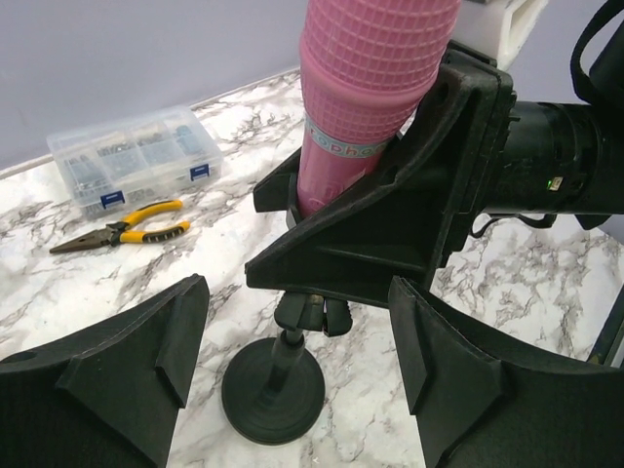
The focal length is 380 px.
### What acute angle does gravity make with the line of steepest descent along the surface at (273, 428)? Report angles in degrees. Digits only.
86

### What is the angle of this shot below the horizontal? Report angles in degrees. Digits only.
52

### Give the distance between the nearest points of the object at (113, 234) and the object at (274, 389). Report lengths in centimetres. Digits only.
17.3

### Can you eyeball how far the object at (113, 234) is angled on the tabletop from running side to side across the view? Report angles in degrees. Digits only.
26

